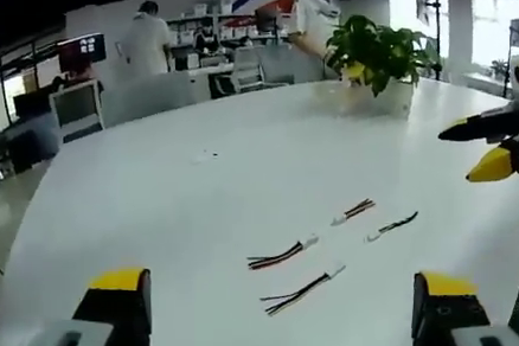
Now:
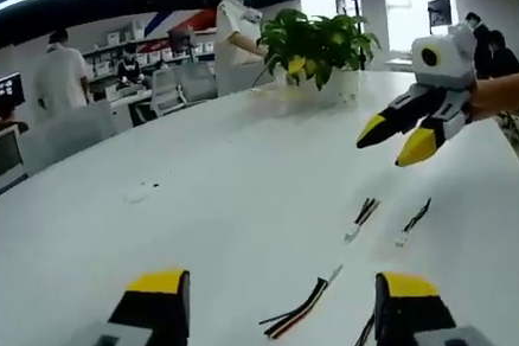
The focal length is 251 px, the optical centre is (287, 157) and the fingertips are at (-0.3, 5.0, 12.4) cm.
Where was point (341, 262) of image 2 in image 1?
[318, 235]
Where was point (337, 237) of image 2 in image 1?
[325, 218]
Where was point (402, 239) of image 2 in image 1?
[374, 236]
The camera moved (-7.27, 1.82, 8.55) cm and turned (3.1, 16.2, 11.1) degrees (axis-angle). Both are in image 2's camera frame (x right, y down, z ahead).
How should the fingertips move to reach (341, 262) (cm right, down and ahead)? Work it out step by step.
In image 1: (318, 235)
Lens distortion: small
With the camera's turn undone = (318, 235) rotated by (-3.1, -16.2, -11.1) degrees = (263, 249)
Shift in x = 263 - 341 = -78 px
Pixels from centre = 263 - 287 = -24 px
Depth = (focal length * move right - pixels from centre * move ahead) / shift = (251 * (-7.27) - (-24) * 8.55) / (-78) = (-1824.77 - (-205.2)) / (-78) = -1619.57 / (-78) = 20.8 cm
Right of the camera: about 4.8 cm
Down from the camera: about 9.5 cm
From the fingertips = (right, down, depth) - fingertips = (4.8, 9.5, 20.8) - (-0.3, 5.0, 12.4) = (5.1, 4.5, 8.4) cm
Is that point where the fingertips would close? no
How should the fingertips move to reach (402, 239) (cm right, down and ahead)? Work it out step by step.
In image 1: (374, 236)
Lens distortion: large, but it has little effect on this depth
With the camera's turn undone = (374, 236) rotated by (-3.1, -16.2, -11.1) degrees = (315, 235)
Shift in x = 315 - 402 = -87 px
Pixels from centre = 315 - 287 = 28 px
Depth = (focal length * move right - pixels from centre * move ahead) / shift = (251 * (-7.27) - 28 * 8.55) / (-87) = (-1824.77 - 239.4) / (-87) = -2064.17 / (-87) = 23.7 cm
Right of the camera: about 12.2 cm
Down from the camera: about 8.8 cm
From the fingertips = (right, down, depth) - fingertips = (12.2, 8.8, 23.7) - (-0.3, 5.0, 12.4) = (12.5, 3.8, 11.3) cm
Is that point where the fingertips would close? no
